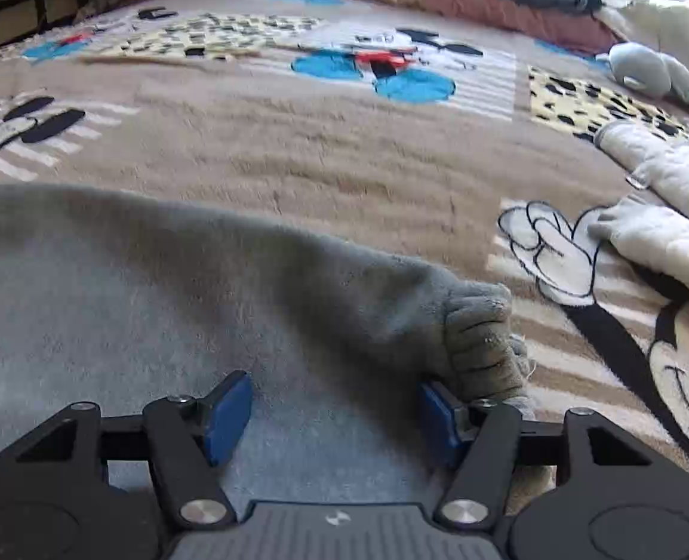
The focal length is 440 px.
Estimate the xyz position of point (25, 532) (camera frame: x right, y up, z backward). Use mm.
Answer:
(-42, -34, -41)

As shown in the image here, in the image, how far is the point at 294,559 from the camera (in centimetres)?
4.6

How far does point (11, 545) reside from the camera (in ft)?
0.124

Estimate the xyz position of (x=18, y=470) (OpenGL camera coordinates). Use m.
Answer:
(-0.053, -0.031, -0.053)

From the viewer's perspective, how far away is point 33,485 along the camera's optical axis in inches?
2.00

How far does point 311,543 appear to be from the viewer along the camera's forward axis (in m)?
0.049

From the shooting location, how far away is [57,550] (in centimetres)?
4.0

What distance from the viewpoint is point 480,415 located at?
0.091m

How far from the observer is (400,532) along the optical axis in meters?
0.052

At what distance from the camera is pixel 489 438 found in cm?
7.8

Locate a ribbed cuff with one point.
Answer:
(483, 347)
